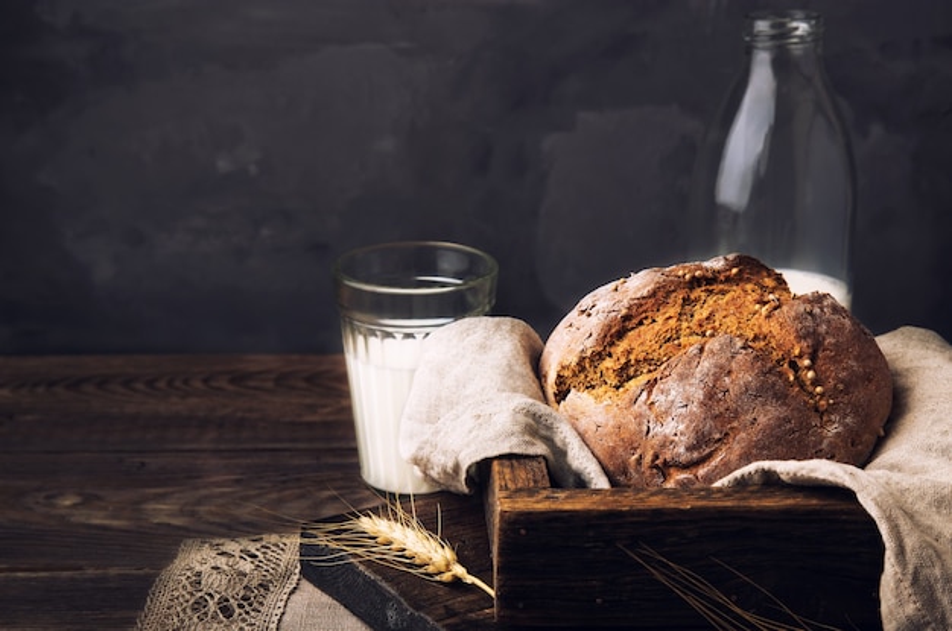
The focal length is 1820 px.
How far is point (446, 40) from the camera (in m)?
1.029
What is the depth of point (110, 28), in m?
1.030
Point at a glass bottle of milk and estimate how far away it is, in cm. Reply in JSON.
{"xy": [780, 160], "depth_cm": 92.6}
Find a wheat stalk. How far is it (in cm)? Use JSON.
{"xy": [394, 545], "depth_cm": 76.3}
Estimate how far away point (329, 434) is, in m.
0.983
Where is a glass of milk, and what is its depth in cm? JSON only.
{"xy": [396, 336], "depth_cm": 89.8}
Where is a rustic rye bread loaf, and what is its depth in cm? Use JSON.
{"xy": [714, 373], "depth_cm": 75.7}
